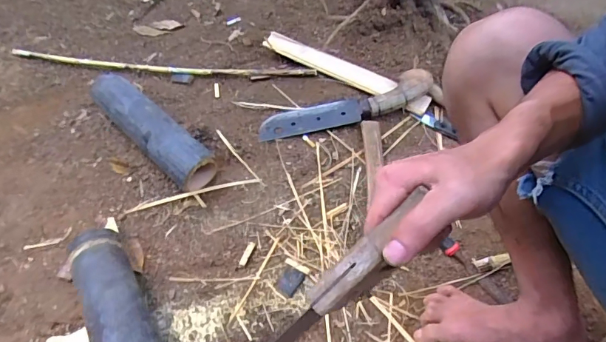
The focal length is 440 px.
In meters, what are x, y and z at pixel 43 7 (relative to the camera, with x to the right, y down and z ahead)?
(-0.740, -0.464, 1.239)

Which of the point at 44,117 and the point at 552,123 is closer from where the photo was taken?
the point at 552,123

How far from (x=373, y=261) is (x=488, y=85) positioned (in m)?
0.259

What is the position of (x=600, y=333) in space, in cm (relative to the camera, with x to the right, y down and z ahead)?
(45.4, 24.7, 66.4)

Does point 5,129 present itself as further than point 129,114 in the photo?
Yes

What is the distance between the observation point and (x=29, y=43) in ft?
3.605

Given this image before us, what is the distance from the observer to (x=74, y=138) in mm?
887

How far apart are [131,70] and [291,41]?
0.385 m

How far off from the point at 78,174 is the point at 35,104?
0.265 meters

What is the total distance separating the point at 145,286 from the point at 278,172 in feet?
1.006

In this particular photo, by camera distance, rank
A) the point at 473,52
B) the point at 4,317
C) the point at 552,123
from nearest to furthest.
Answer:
the point at 552,123
the point at 473,52
the point at 4,317

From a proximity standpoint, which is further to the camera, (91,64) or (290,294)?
(91,64)

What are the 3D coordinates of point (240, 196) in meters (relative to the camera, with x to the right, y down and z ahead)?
(-0.115, 0.047, 0.803)

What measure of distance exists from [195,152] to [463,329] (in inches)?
20.10

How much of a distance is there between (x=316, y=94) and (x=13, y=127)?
0.648 m

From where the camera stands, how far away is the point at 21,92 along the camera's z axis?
3.236ft

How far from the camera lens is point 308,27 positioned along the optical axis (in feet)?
3.603

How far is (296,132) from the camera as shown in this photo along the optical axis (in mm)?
894

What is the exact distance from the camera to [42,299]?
2.214 feet

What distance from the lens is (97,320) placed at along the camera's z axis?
57.5 cm

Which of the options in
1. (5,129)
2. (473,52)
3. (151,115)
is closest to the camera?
(473,52)

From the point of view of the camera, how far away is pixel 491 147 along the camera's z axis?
1.059 feet

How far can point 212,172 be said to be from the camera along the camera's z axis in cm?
80.2
